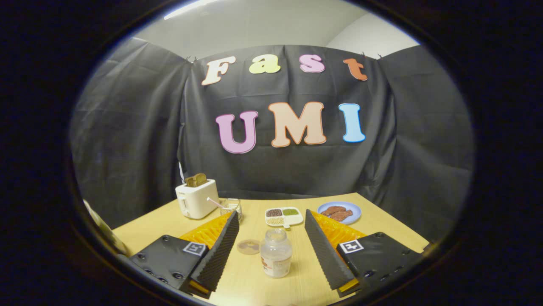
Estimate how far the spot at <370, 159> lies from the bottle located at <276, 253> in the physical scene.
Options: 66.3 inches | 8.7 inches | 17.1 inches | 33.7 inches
33.7 inches
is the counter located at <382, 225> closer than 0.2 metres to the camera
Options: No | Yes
No
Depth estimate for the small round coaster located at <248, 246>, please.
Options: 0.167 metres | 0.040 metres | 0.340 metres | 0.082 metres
0.340 metres
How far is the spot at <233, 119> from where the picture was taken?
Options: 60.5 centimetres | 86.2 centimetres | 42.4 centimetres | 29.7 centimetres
86.2 centimetres
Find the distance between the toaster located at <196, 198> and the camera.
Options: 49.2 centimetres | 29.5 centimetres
49.2 centimetres
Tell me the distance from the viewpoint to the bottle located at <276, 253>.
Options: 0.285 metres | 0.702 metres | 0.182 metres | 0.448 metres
0.182 metres
